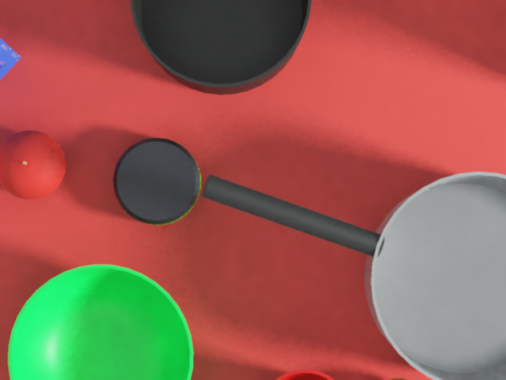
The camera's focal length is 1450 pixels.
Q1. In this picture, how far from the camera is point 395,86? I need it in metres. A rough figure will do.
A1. The distance between the camera and point 395,86 comes out to 1.5m.

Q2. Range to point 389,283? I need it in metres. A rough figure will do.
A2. The distance between the camera and point 389,283 comes out to 1.4m.

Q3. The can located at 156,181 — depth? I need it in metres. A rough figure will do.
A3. The distance from the camera to the can located at 156,181 is 1.4m.

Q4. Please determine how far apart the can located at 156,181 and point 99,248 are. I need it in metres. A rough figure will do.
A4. The can located at 156,181 and point 99,248 sit about 0.1m from each other.

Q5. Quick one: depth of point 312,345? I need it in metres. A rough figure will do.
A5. The distance between the camera and point 312,345 comes out to 1.4m.

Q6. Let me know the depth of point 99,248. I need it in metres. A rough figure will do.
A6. In this image, the depth of point 99,248 is roughly 1.4m.

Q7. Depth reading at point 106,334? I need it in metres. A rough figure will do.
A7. Point 106,334 sits 1.4m from the camera.

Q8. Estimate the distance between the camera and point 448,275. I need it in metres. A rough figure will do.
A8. The depth at point 448,275 is 1.4m.

